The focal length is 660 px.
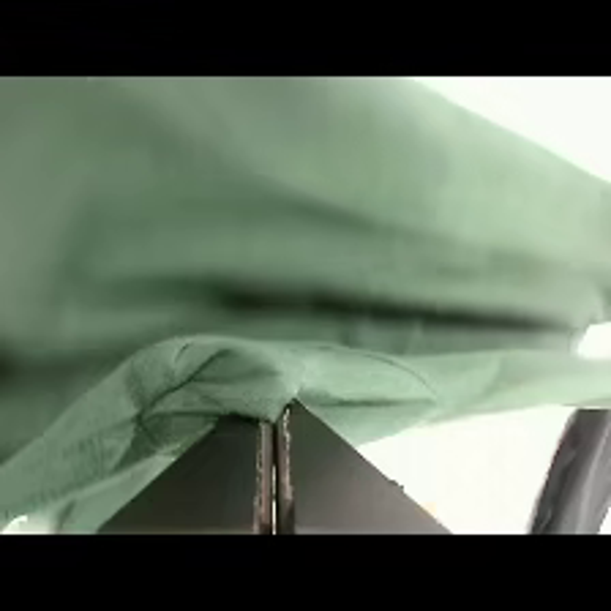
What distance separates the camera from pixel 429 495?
0.514 m

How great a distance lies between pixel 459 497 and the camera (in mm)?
560
